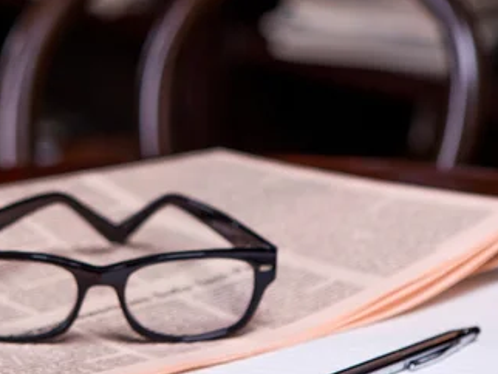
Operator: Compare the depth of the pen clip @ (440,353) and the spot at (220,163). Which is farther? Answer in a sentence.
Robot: Comparing the pen clip @ (440,353) with the spot at (220,163), the object at greater depth is the spot at (220,163).
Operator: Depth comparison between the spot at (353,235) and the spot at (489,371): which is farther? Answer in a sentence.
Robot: Ranking the spot at (353,235) and the spot at (489,371) by depth, the farther comes out as the spot at (353,235).
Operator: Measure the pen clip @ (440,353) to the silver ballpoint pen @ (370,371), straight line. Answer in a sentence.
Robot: The actual distance between the pen clip @ (440,353) and the silver ballpoint pen @ (370,371) is close to 4.1 centimeters.
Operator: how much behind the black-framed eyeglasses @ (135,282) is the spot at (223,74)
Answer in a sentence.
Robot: With the black-framed eyeglasses @ (135,282) set to zero depth, the spot at (223,74) sits at 87.6 centimeters.
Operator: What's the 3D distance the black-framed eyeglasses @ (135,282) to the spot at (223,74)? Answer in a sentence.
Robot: The estimated distance from the spot at (223,74) to the black-framed eyeglasses @ (135,282) is 88.9 centimeters.
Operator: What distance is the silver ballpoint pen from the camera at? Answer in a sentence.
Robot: From where the picture was taken, the silver ballpoint pen is about 74.5 centimeters away.
